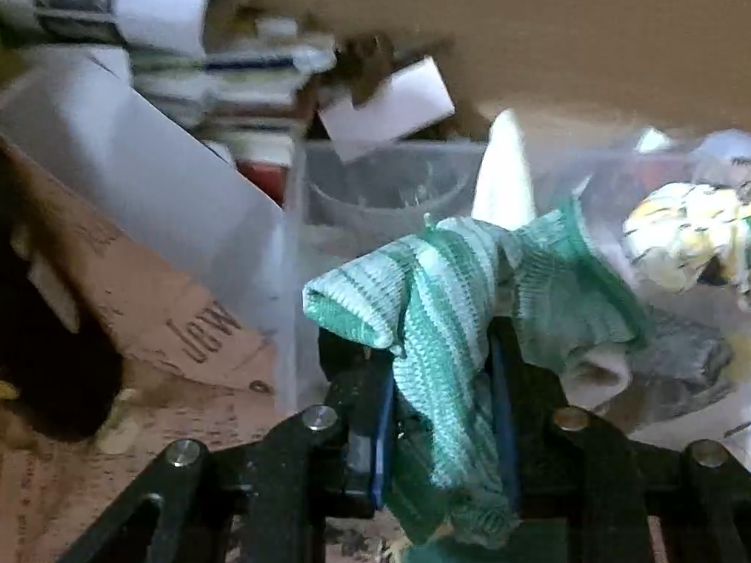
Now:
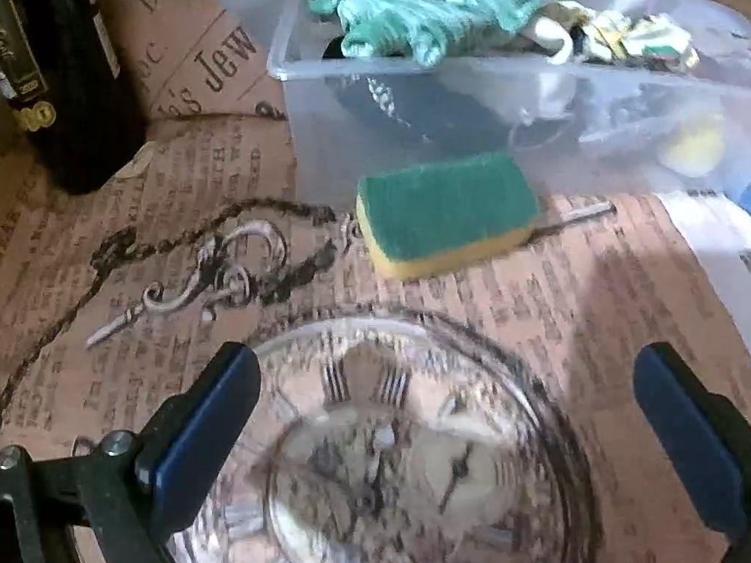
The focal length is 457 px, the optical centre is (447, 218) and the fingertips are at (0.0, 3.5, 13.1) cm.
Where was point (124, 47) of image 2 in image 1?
[75, 278]
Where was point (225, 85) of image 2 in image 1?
[208, 359]
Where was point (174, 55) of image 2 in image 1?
[139, 314]
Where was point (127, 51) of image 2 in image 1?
[79, 284]
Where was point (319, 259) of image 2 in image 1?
out of view
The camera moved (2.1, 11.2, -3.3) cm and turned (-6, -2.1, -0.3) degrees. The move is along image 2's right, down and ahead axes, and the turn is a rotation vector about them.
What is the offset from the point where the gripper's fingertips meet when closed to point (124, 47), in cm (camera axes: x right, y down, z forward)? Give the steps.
Same point in image 1: (75, 278)
Lens distortion: too large to triangulate
Depth by eye ≈ 20.3 cm
Right of the camera ≈ -18.9 cm
Down from the camera ≈ -10.0 cm
Offset = (right, down, depth) - fingertips = (-18.9, -10.0, 20.3) - (0.0, 3.5, 13.1) = (-18.9, -13.5, 7.2) cm
Between the fingers? no
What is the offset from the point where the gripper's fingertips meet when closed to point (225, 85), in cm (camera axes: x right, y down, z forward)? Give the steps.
Same point in image 1: (208, 359)
Lens distortion: too large to triangulate
Depth by eye ≈ 21.4 cm
Right of the camera ≈ -11.8 cm
Down from the camera ≈ -7.0 cm
Offset = (right, down, depth) - fingertips = (-11.8, -7.0, 21.4) - (0.0, 3.5, 13.1) = (-11.8, -10.5, 8.3) cm
Between the fingers? no
